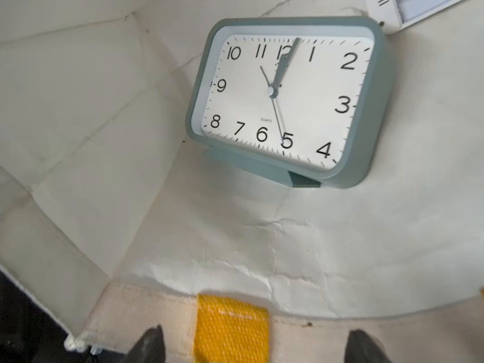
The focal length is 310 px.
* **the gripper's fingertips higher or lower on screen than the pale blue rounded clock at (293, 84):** Lower
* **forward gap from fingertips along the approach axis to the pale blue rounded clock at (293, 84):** 120 millimeters
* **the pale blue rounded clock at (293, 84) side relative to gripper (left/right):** Right
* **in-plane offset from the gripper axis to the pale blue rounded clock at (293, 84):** Right 23 millimeters and up 47 millimeters
